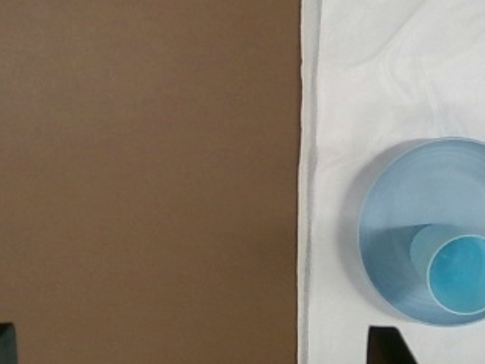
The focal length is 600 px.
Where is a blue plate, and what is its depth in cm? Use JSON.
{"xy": [455, 182], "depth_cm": 62.9}
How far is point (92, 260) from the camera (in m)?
0.627
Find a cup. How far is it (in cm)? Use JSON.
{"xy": [461, 266], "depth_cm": 59.5}
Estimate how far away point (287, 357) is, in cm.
64.0
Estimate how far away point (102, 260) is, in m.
0.627
